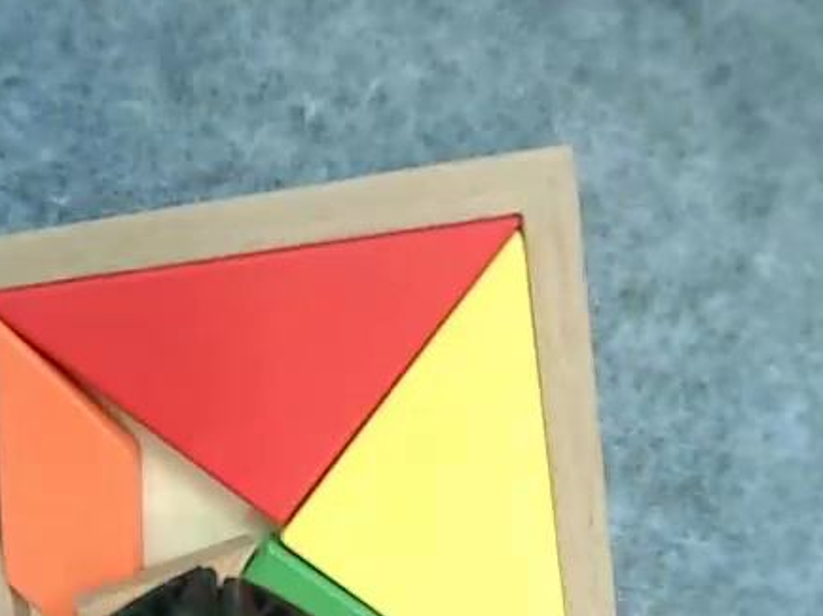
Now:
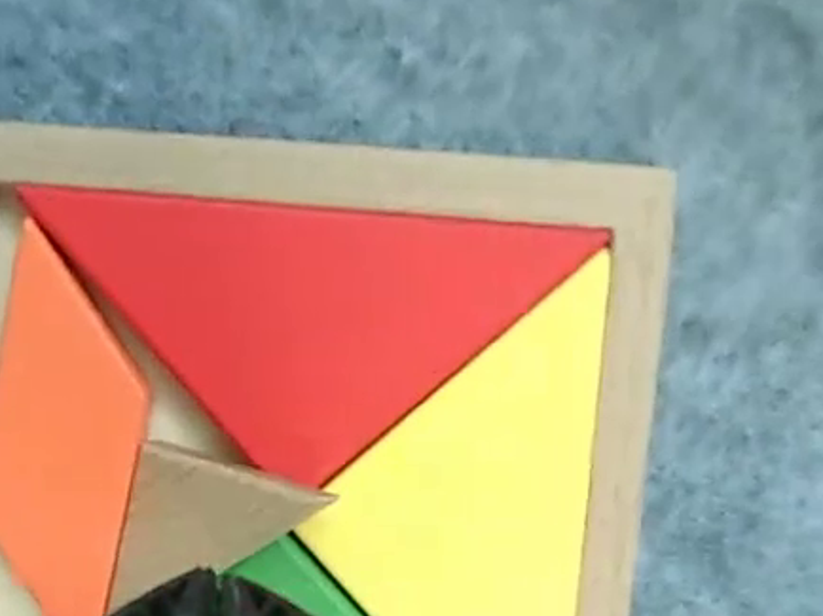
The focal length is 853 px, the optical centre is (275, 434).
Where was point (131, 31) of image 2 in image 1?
[61, 147]
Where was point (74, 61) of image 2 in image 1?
[19, 185]
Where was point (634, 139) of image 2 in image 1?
[538, 135]
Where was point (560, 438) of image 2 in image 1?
[522, 429]
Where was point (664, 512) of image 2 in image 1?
[639, 469]
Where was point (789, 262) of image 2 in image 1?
[711, 215]
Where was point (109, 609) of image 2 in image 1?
out of view
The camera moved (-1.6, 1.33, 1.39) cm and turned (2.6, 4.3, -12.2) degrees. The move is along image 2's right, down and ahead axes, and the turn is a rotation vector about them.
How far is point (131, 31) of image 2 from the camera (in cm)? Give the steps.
In image 1: (61, 147)
Lens distortion: small
Without the rotation = (61, 147) rotated by (-2.6, -4.3, 12.2) degrees = (58, 139)
Shift in y = 139 - 31 = 108 px
Pixels from centre = 139 - 434 = -295 px
Depth = (focal length * move down - pixels from centre * move ahead) / shift = (853 * 1.33 - (-295) * 1.39) / 108 = (1134.49 - (-410.05)) / 108 = 1544.54 / 108 = 14.3 cm
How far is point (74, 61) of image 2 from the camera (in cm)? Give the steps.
In image 1: (19, 185)
Lens distortion: small
Without the rotation = (19, 185) rotated by (-2.6, -4.3, 12.2) degrees = (8, 166)
Shift in y = 166 - 61 = 105 px
Pixels from centre = 166 - 434 = -268 px
Depth = (focal length * move down - pixels from centre * move ahead) / shift = (853 * 1.33 - (-268) * 1.39) / 105 = (1134.49 - (-372.52)) / 105 = 1507.01 / 105 = 14.4 cm
